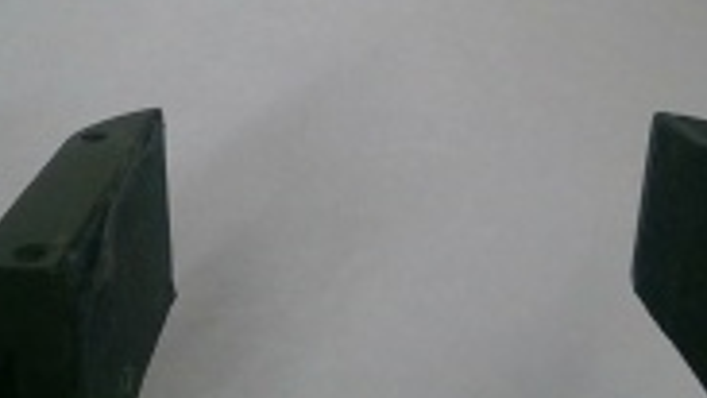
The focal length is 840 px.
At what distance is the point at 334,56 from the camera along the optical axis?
16.7cm

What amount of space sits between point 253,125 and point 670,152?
0.080 m

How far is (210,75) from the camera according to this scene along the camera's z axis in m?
0.156

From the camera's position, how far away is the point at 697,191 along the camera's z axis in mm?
93

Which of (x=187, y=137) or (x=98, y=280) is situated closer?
(x=98, y=280)

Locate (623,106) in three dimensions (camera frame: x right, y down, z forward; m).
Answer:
(0.060, -0.021, 0.189)

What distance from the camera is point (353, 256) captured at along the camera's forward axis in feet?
0.500

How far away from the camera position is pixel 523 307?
161 millimetres

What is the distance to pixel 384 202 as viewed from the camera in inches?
6.25

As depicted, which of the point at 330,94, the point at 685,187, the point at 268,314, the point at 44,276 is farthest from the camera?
the point at 330,94

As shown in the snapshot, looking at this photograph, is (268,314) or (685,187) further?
(268,314)

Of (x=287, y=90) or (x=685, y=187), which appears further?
(x=287, y=90)

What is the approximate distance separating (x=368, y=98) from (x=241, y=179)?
0.107 ft

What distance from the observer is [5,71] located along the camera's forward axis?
0.142m

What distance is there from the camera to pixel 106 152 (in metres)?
0.088

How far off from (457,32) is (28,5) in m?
0.087

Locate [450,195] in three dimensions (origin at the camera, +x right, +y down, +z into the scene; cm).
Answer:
(1.9, -0.1, 16.5)

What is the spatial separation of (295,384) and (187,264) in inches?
1.06

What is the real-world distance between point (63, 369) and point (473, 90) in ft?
0.407

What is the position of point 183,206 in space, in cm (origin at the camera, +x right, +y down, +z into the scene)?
(-3.0, 0.1, 14.5)

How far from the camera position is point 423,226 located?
0.160m

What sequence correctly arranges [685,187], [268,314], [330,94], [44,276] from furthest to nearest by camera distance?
[330,94], [268,314], [685,187], [44,276]

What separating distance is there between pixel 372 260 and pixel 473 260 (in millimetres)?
21
